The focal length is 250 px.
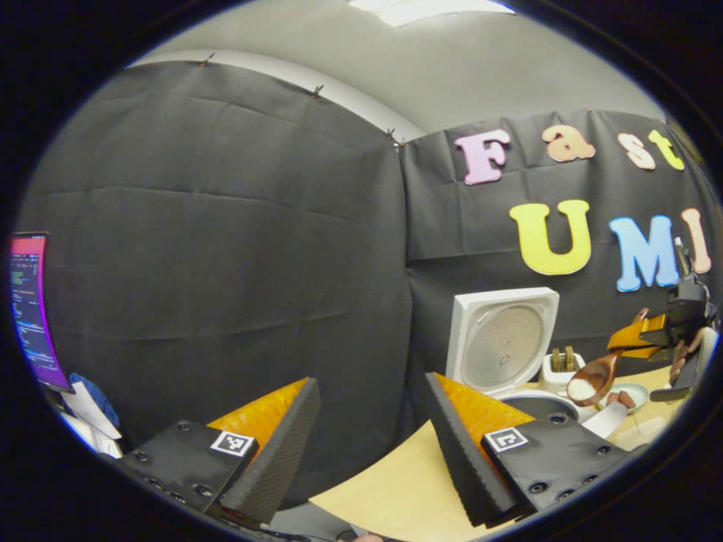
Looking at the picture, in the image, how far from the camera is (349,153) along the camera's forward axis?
101.8cm

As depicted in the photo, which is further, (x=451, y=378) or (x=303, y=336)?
(x=303, y=336)

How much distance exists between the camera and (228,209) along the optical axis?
0.596 metres

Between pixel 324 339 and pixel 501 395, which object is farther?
pixel 324 339

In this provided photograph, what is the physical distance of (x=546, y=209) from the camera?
0.748 m

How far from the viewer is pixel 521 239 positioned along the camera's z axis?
823mm

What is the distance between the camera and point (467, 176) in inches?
40.83

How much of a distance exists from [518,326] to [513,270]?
553mm

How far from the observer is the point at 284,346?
69.4 centimetres

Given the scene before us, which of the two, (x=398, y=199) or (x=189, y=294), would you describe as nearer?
(x=189, y=294)

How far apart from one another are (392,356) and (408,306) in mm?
307

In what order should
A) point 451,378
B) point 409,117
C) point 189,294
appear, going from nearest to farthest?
point 451,378 → point 189,294 → point 409,117

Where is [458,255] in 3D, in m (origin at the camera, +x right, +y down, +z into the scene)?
(0.441, -0.081, 1.034)

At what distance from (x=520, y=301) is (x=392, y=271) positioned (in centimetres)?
78.5

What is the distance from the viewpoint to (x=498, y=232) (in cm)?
90.7

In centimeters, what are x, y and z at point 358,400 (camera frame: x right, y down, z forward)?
(-1.8, 62.2, 88.7)

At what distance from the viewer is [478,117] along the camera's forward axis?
2.114 metres

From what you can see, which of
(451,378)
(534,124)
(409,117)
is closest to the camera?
(451,378)

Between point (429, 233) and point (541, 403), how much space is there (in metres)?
0.981

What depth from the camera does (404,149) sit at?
1336mm

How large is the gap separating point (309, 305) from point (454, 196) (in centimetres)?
89.3

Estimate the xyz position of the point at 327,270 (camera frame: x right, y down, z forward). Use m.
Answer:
(-0.124, -0.002, 0.861)

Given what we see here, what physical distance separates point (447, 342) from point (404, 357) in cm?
25.2
